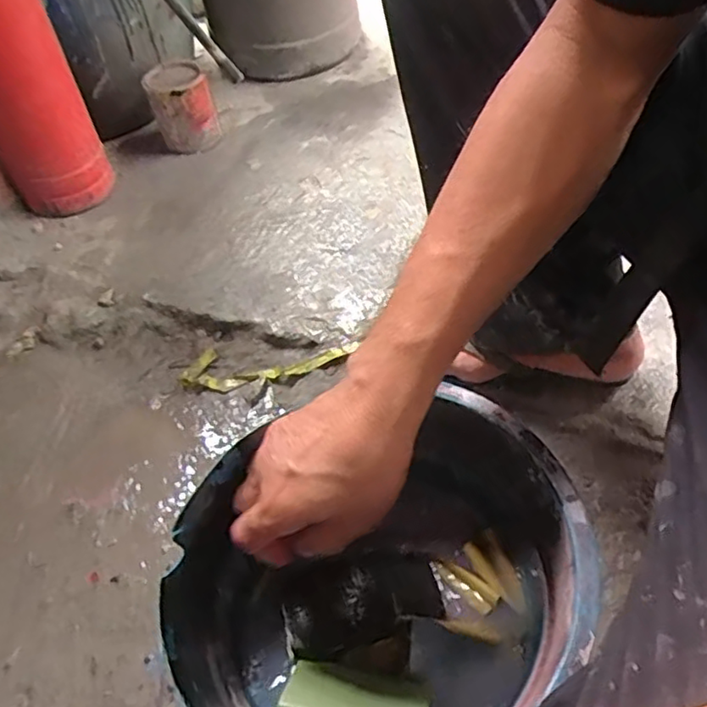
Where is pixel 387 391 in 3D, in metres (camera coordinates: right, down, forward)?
(0.020, 0.022, 0.357)

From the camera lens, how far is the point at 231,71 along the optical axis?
96.3 cm

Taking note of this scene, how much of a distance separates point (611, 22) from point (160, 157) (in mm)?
835

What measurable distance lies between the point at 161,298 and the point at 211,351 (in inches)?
3.97

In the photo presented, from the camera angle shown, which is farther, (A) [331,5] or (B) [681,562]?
(A) [331,5]

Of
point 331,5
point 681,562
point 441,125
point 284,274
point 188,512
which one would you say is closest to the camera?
point 681,562

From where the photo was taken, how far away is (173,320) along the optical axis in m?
0.804

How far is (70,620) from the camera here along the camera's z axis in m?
0.607

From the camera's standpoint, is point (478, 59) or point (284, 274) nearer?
point (478, 59)

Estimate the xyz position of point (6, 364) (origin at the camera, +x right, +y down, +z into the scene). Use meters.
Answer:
(-0.421, 0.012, 0.795)

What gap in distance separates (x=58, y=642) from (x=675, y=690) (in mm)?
544

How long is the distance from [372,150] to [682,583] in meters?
0.825

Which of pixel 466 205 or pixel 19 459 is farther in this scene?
pixel 19 459

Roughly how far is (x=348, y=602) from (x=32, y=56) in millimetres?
729

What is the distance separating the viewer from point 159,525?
661 millimetres

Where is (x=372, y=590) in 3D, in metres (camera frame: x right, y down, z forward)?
(0.016, 0.182, 0.482)

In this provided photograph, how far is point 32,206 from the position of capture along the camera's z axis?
88.4 cm

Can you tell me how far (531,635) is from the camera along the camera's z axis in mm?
453

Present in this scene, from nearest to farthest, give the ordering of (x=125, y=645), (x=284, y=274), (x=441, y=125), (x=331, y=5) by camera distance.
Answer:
(x=441, y=125) → (x=125, y=645) → (x=284, y=274) → (x=331, y=5)

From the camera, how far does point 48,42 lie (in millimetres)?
775

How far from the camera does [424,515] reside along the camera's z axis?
507mm

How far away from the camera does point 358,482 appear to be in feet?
1.211

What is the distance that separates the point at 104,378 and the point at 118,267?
157 millimetres
